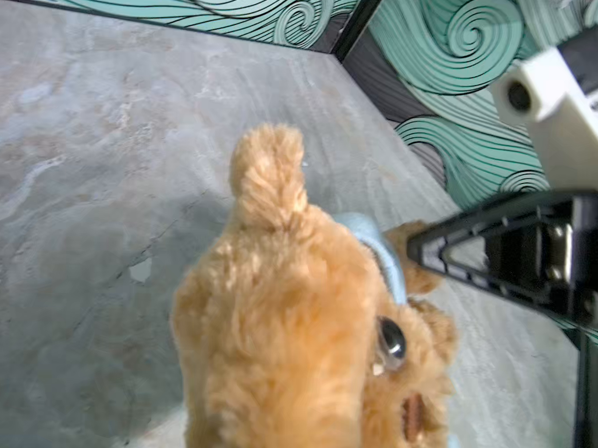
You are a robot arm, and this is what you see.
fingertip distance (the teddy bear) - 39 mm
